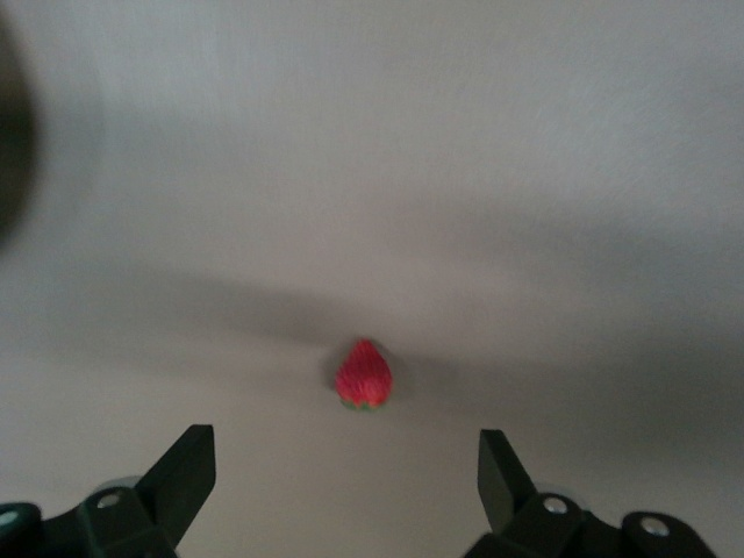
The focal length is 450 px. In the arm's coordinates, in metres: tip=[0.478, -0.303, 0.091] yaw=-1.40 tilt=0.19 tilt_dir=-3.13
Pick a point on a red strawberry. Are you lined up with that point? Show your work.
Red strawberry: pixel (363, 377)
Going straight down, the gripper lands at: (362, 349)
Offset right in the picture ≈ 0.000 m
Offset up in the picture ≈ -0.011 m
Picture right, in the arm's axes = (cos(yaw), sin(yaw)) = (cos(-1.40), sin(-1.40)) = (0.170, -0.985)
Picture up, in the arm's axes = (-sin(yaw), cos(yaw)) = (0.985, 0.170)
Move = offset right × picture right + offset up × picture up = 0.000 × (0.170, -0.985) + (-0.011) × (0.985, 0.170) = (-0.011, -0.002) m
Target = tip + move = (0.478, -0.303) + (-0.011, -0.002) = (0.467, -0.305) m
Distance to move = √((-0.011)² + (-0.002)²) = 0.011 m
Lined up (within 0.02 m)? 0.011 < 0.02, so yes
